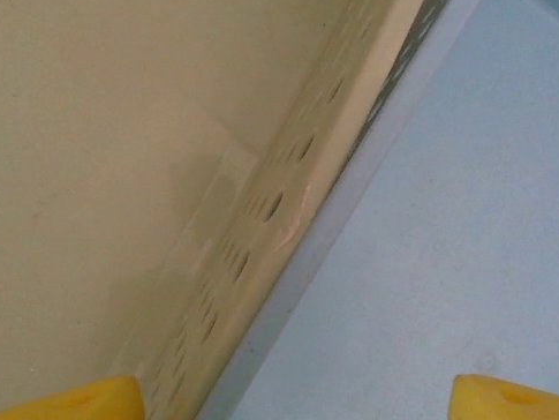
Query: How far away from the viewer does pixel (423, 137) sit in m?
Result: 0.173m
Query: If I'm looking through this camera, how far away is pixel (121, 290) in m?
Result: 0.162m
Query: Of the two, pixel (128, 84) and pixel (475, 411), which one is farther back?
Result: Pixel (128, 84)
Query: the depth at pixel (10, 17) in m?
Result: 0.158m
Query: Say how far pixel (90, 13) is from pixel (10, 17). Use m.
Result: 0.026m
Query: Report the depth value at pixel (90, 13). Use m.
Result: 0.161m
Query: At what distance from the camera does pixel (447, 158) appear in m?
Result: 0.174m
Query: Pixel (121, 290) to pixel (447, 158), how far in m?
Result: 0.132m
